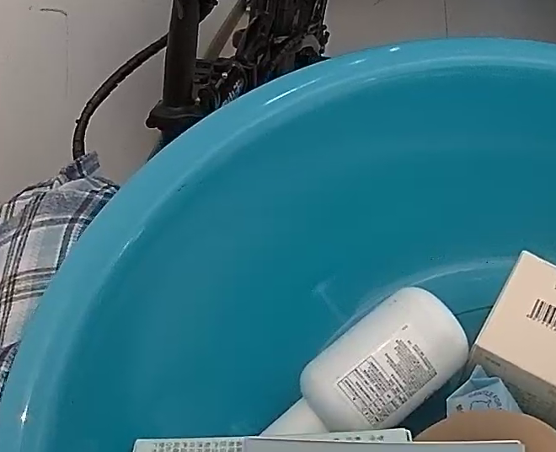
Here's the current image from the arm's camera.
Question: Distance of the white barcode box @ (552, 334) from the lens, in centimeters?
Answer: 16.6 cm.

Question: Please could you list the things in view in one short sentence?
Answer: There is a blue basin holding a white bottle, boxes, a light blue packet and a tan rounded object, with plaid fabric and dark metal equipment behind it.

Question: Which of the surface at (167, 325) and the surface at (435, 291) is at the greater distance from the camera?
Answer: The surface at (435, 291).

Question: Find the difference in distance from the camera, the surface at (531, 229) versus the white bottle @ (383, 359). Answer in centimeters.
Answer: 4.6 cm.

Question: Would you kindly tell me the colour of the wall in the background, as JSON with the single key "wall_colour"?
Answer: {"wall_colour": "off-white"}

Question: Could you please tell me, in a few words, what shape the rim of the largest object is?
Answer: Round and curved

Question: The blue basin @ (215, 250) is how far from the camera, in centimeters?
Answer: 17.6 cm.

